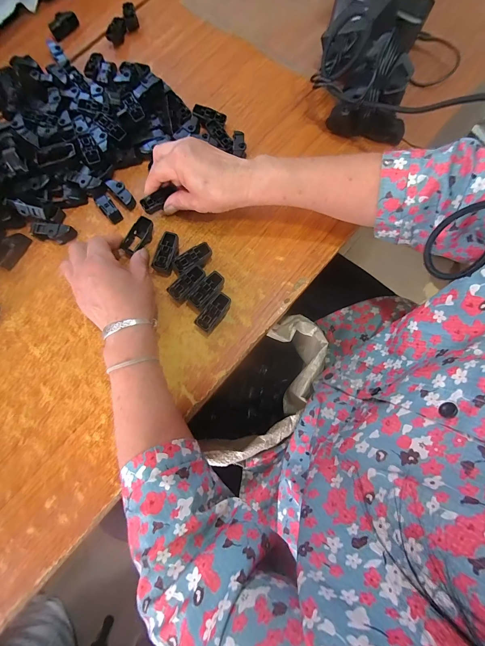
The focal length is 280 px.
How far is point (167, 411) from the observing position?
27.2 centimetres

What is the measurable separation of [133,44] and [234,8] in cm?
16.8

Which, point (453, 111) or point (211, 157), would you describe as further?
point (453, 111)

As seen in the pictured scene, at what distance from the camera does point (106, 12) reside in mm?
462

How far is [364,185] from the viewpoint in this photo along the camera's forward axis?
0.943ft

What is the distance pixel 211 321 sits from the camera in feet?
1.094

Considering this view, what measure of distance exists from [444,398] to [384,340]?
0.129 metres

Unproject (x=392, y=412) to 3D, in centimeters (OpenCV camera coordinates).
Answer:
(13.0, 7.7, 24.4)

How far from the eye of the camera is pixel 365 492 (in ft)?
0.690

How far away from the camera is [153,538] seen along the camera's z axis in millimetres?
213

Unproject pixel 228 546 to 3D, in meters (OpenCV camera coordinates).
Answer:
(-0.009, 0.157, 0.197)

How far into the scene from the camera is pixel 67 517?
30.9 centimetres

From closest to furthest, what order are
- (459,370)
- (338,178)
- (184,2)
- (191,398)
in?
(459,370) → (338,178) → (191,398) → (184,2)

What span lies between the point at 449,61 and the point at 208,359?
57.2 cm

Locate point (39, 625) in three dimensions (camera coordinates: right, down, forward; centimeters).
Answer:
(-53.9, 80.5, 74.9)

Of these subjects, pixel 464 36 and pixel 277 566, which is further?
pixel 464 36

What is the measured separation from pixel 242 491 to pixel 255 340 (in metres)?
0.214

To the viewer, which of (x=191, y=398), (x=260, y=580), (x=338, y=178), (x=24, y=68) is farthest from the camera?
(x=24, y=68)

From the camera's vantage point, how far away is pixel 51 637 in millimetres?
733

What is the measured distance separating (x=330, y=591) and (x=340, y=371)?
0.793 ft

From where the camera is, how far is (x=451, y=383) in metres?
0.215

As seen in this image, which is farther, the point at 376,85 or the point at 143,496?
the point at 376,85

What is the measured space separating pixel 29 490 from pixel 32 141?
445 millimetres
